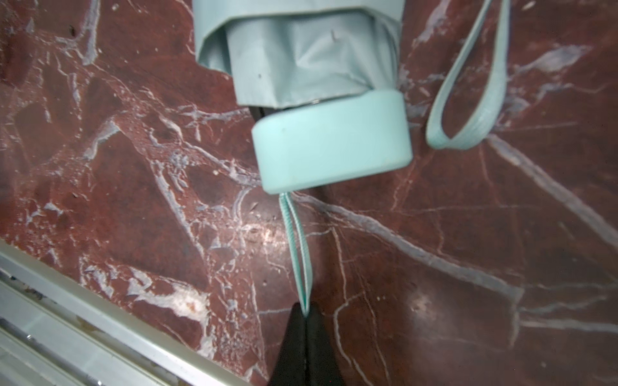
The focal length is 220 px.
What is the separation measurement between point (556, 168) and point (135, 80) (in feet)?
0.645

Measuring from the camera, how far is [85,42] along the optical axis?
12.5 cm

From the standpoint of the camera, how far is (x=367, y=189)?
95 mm

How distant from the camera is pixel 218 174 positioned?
0.362ft

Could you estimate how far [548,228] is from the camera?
8.2 cm

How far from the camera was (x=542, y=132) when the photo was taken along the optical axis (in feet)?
0.265

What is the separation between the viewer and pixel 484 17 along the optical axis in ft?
0.272

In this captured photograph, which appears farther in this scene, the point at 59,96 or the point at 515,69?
the point at 59,96

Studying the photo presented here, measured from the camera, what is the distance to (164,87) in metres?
0.115

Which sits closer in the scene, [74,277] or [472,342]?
[472,342]

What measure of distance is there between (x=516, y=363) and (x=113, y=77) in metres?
0.231

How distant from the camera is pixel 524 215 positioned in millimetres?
83

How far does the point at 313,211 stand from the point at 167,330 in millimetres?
106

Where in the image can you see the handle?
[330,147]

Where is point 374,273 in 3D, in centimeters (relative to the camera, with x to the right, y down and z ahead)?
(3.1, 3.4, 9.6)

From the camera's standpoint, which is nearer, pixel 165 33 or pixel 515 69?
pixel 515 69

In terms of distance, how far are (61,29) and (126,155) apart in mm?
83

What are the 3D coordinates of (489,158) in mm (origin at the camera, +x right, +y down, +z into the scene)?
(73, -11, 85)
